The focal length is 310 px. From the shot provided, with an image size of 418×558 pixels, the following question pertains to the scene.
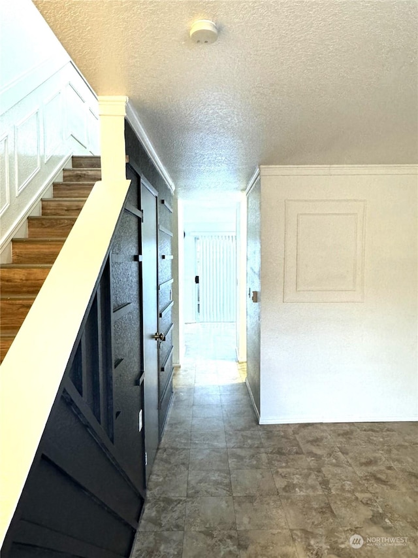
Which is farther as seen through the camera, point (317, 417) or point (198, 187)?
point (198, 187)

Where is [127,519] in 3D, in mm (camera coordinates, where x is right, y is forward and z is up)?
(-419, 1579, -1238)

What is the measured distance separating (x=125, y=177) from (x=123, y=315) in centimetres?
72

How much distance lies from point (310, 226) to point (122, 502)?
2368 mm

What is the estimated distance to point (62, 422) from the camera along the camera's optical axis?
982 mm

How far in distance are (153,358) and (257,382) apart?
1.09 metres

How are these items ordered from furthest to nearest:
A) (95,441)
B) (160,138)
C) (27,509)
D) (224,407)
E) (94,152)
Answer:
(94,152) → (224,407) → (160,138) → (95,441) → (27,509)

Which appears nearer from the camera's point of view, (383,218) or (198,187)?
(383,218)

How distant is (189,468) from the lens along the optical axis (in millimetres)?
2197

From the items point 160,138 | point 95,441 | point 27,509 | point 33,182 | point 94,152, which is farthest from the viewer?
point 94,152

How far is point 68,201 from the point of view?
2.55m

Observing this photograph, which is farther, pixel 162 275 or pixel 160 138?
pixel 162 275

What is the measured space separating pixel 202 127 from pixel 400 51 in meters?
1.01

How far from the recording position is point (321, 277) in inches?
108

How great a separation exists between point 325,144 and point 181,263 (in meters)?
2.83

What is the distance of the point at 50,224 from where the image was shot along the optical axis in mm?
2396

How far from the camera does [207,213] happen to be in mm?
6133

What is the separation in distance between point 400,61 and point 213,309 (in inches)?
259

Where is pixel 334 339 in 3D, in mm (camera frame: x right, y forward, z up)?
(1132, 2775, -544)

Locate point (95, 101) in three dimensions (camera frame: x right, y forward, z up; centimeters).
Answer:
(-142, 382, 222)

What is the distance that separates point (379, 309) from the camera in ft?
9.06

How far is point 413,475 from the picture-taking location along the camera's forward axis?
6.92 feet

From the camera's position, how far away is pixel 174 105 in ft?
5.08
